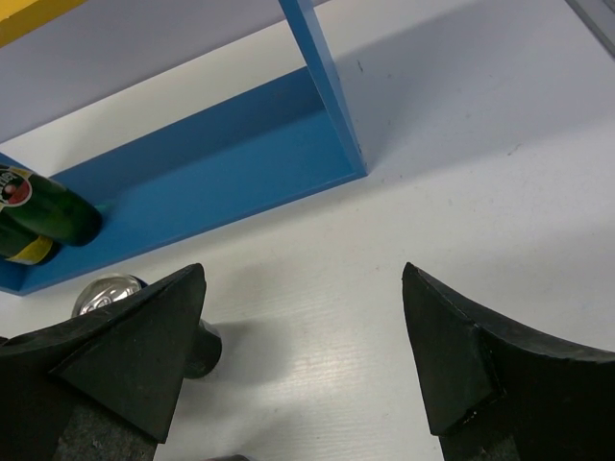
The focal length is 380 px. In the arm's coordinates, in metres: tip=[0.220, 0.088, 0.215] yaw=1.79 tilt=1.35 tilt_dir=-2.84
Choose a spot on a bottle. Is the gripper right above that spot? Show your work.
Bottle: at (33, 199)
Spot straight below the gripper: (395, 351)
Error right in the picture ≈ -0.383 m
Error up in the picture ≈ 0.167 m
Picture right, in the arm's axes = (cos(yaw), sin(yaw)) = (cos(1.79), sin(1.79)) = (-0.217, 0.976)
Picture up, in the arm's axes = (-sin(yaw), cos(yaw)) = (-0.976, -0.217)
Move = error right * picture right + error up * picture up = -0.383 * (-0.217, 0.976) + 0.167 * (-0.976, -0.217) = (-0.080, -0.410) m
Goal = tip + move = (0.220, 0.088) + (-0.080, -0.410) = (0.140, -0.322) m
Length of the move = sqrt((-0.080)^2 + (-0.410)^2) = 0.418 m
Lined up (within 0.02 m)? 0.418 >= 0.02, so no
